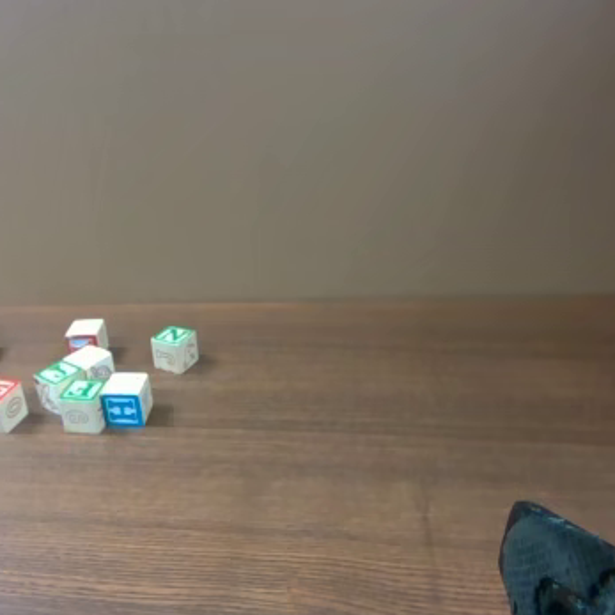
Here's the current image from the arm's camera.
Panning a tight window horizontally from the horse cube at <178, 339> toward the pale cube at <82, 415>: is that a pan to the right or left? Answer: left
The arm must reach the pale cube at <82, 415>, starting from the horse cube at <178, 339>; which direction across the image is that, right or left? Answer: left
